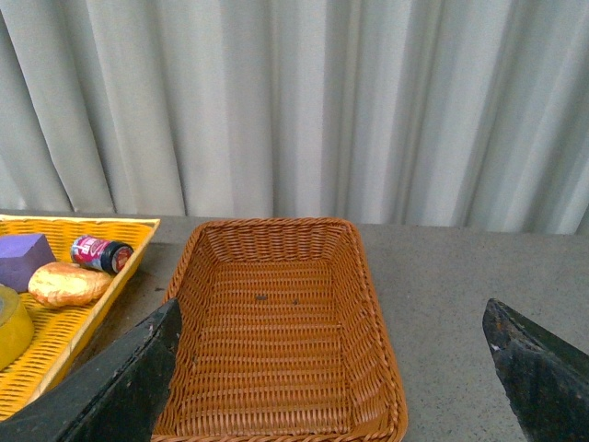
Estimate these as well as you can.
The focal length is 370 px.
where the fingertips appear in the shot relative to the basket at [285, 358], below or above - Above.
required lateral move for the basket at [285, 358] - Left.
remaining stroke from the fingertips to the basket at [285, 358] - 20.3 centimetres.
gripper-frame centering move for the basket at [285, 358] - 1.9 centimetres left, 26.4 centimetres down.
